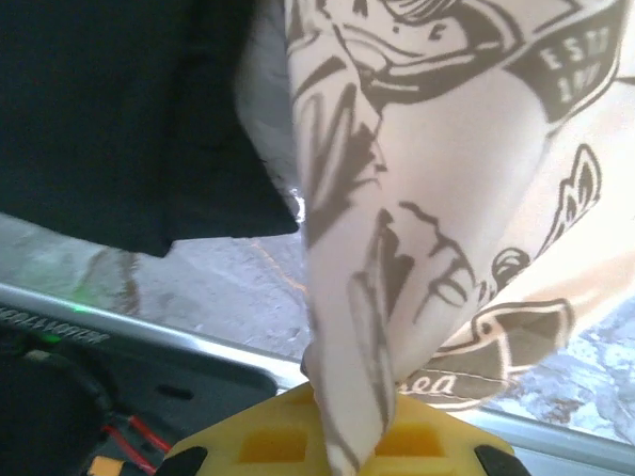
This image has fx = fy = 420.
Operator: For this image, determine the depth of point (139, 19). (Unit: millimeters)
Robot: Around 108 millimeters
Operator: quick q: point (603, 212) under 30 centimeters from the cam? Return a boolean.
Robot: True
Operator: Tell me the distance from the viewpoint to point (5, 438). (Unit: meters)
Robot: Around 0.140 meters
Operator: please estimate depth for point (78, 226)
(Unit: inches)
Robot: Around 5.3 inches
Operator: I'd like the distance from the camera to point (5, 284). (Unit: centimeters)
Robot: Around 17.0 centimeters
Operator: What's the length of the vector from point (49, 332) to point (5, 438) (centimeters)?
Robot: Around 4.6 centimeters
